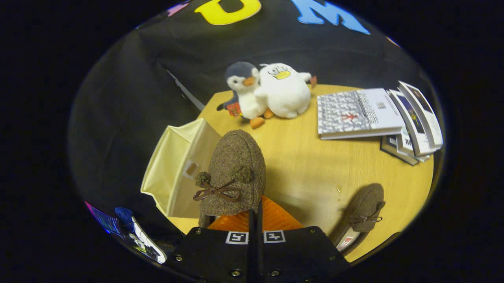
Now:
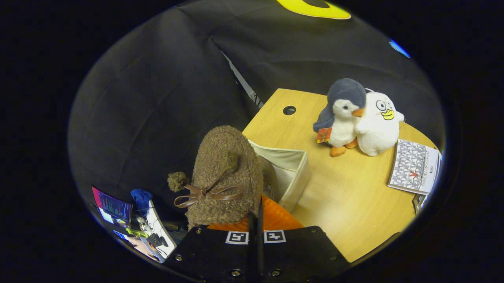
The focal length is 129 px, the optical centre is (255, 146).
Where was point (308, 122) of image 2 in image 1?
hidden
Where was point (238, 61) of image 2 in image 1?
[181, 78]
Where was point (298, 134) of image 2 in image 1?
[226, 121]
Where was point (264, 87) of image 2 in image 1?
[204, 95]
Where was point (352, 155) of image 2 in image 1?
[272, 123]
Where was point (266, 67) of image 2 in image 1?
[202, 77]
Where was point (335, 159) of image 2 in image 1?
[257, 130]
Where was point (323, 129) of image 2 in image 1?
[230, 105]
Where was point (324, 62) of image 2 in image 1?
[242, 60]
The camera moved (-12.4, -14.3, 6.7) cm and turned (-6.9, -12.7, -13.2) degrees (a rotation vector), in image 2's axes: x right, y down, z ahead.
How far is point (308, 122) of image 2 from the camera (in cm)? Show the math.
Match in image 1: hidden, so can't triangulate
Estimated depth ≈ 45.2 cm
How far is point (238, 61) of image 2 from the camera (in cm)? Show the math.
Match in image 1: (181, 78)
Lens distortion: too large to triangulate
Estimated depth ≈ 66.9 cm
